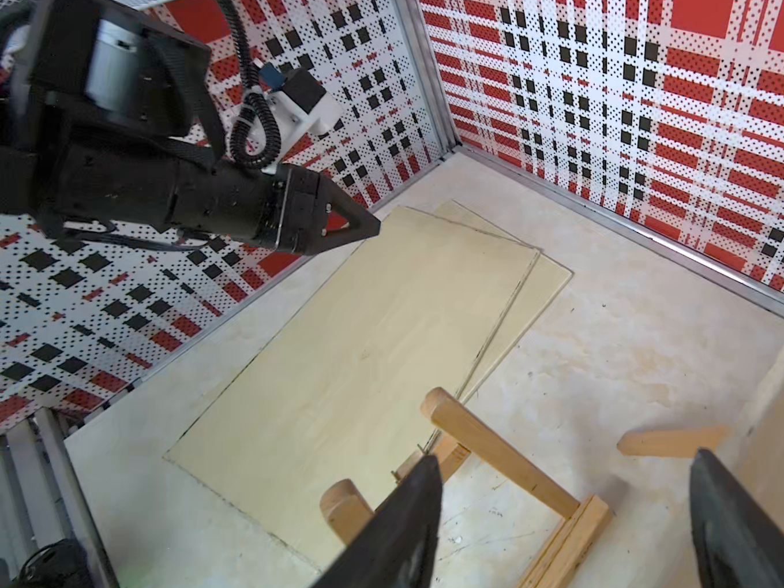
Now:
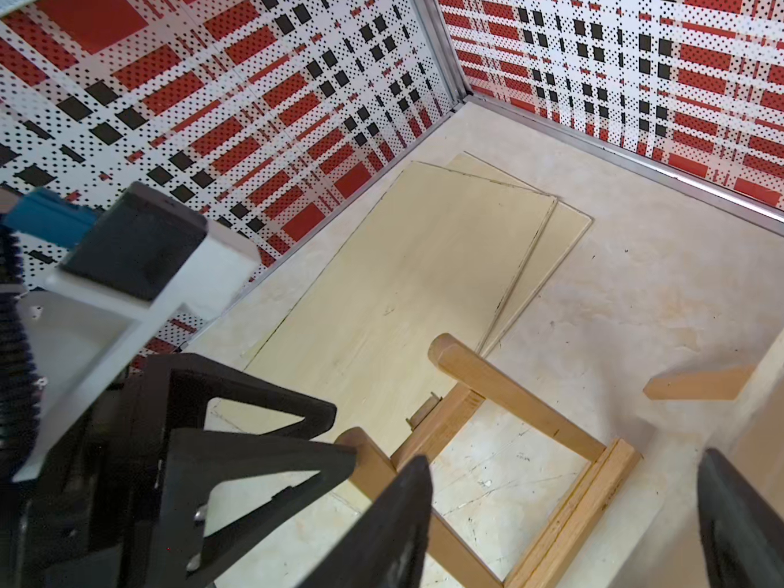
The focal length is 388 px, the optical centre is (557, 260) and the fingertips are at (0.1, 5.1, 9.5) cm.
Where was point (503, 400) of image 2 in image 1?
[484, 451]
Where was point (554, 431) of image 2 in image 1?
[532, 485]
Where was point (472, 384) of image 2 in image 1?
[459, 438]
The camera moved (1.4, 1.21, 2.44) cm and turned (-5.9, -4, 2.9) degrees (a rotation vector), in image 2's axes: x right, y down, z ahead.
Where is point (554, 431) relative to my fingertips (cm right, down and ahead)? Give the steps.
Same point in image 1: (532, 485)
Lens distortion: small
With the camera's turn undone = (532, 485) rotated by (5.9, 4, -2.9) degrees = (570, 435)
Parallax in x = 570 - 554 = 16 px
Pixels from centre = 570 - 557 = 13 px
Depth = (focal length * move right - pixels from centre * move ahead) / parallax = (388 * 1.4 - 13 * 2.44) / 16 = (543.2 - 31.72) / 16 = 511.48 / 16 = 32.0 cm
Right of the camera ~ -0.3 cm
Down from the camera ~ 13.1 cm
From the fingertips = (right, down, depth) - fingertips = (-0.3, 13.1, 32.0) - (0.1, 5.1, 9.5) = (-0.4, 8.0, 22.5) cm
Is that point where the fingertips would close? no
